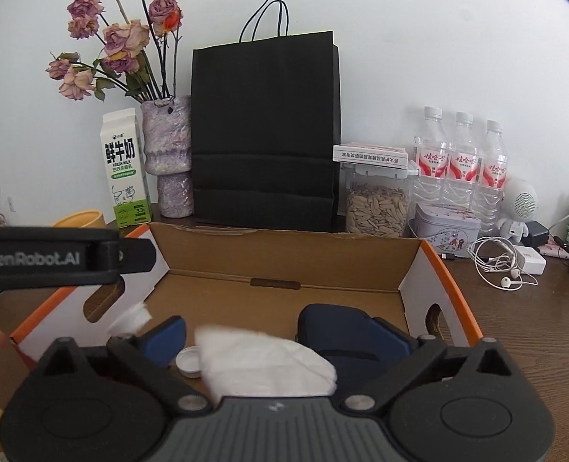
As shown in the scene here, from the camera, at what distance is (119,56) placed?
0.338 meters

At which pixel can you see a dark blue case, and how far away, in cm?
(337,327), 21.0 cm

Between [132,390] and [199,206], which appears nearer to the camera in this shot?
[132,390]

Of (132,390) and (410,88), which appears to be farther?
(410,88)

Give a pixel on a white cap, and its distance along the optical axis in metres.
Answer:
(188, 362), 0.207 metres

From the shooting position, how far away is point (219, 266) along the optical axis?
331mm

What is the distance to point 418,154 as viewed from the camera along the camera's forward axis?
43.3 cm

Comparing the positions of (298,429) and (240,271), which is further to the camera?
(240,271)

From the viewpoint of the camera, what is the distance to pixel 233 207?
1.612ft

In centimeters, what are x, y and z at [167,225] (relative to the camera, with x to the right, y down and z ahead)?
(-13.9, -0.8, 32.1)

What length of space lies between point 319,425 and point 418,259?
0.264m

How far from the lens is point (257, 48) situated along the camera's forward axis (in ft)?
1.269

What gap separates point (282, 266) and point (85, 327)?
0.217 meters

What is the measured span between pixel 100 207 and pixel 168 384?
34.60 inches

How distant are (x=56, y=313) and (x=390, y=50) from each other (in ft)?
1.959

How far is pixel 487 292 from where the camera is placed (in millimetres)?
299

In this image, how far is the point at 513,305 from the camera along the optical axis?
268 millimetres

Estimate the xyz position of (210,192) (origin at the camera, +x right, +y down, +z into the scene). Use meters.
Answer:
(-0.132, -0.071, 0.496)

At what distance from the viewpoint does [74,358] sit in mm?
58
